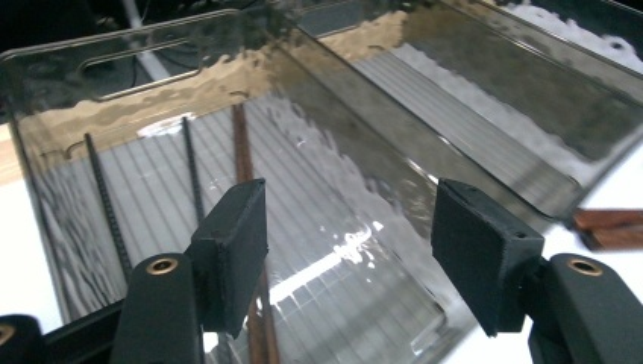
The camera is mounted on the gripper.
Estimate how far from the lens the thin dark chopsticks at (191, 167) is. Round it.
about 24 cm
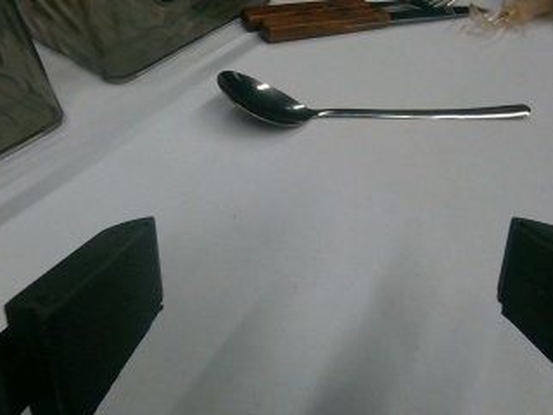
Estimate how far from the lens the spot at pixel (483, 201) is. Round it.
about 18 cm
